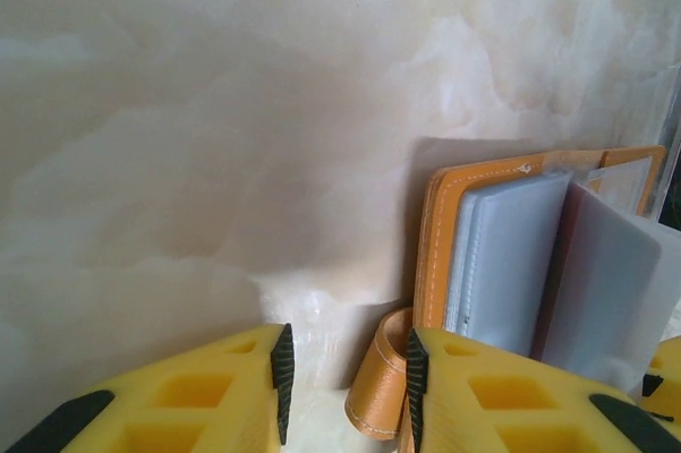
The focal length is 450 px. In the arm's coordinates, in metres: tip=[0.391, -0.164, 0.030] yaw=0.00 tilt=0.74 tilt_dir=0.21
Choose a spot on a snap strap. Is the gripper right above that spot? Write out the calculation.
Snap strap: at (377, 385)
Where the gripper would land: (309, 317)
Error right in the picture ≈ 0.013 m
Error up in the picture ≈ -0.020 m
Picture right, in the arm's axes = (cos(yaw), sin(yaw)) = (cos(0.00), sin(0.00)) = (1.000, 0.000)
Picture up, in the arm's axes = (-sin(yaw), cos(yaw)) = (0.000, 1.000)
Move = error right × picture right + error up × picture up = 0.013 × (1.000, 0.000) + (-0.020) × (0.000, 1.000) = (0.013, -0.020) m
Target = tip + move = (0.391, -0.164) + (0.013, -0.020) = (0.404, -0.184) m
Length of the move = √(0.013² + (-0.020)²) = 0.024 m
Lined up (within 0.02 m)? 0.024 ≥ 0.02, so no
